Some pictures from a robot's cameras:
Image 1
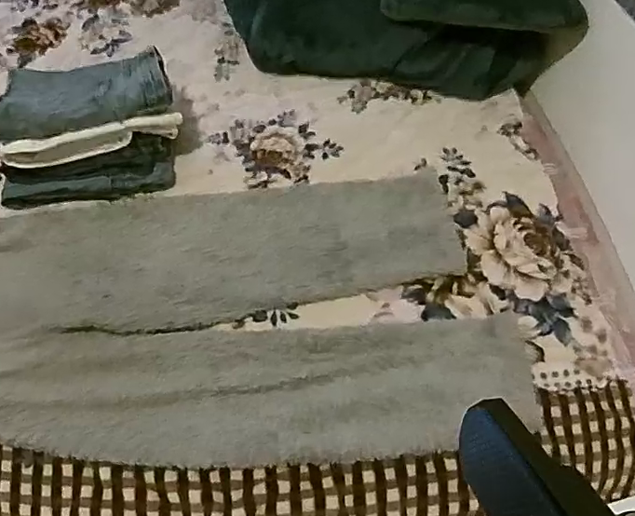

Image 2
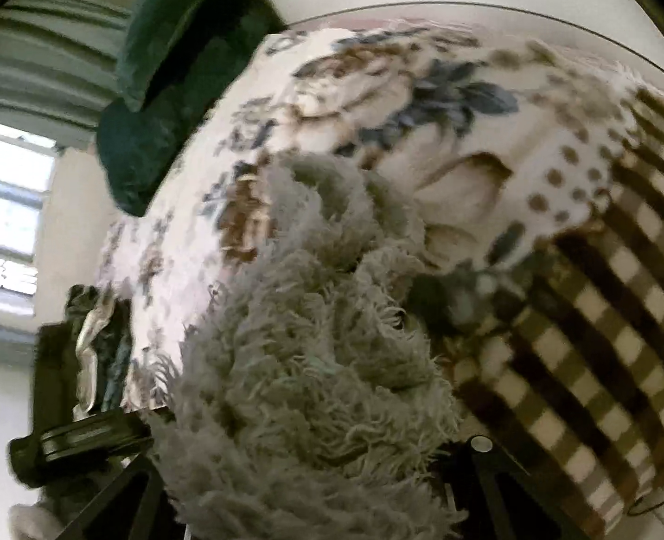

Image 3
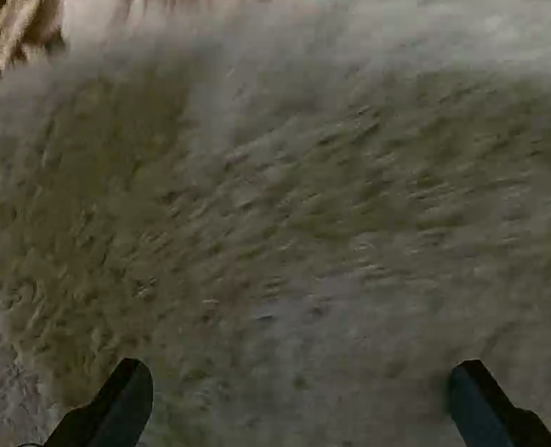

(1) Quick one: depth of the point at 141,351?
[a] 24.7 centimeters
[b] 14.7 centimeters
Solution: b
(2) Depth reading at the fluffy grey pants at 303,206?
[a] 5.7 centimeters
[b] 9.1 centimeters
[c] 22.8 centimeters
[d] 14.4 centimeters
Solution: d
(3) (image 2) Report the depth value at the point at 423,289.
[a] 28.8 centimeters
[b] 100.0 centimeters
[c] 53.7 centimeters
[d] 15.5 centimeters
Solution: d
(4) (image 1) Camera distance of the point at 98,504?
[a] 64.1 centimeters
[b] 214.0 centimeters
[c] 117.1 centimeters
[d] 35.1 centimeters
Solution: a
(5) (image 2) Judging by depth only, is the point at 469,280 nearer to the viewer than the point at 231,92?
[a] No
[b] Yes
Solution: b
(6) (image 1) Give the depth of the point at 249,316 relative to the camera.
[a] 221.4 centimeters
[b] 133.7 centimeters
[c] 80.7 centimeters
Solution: c
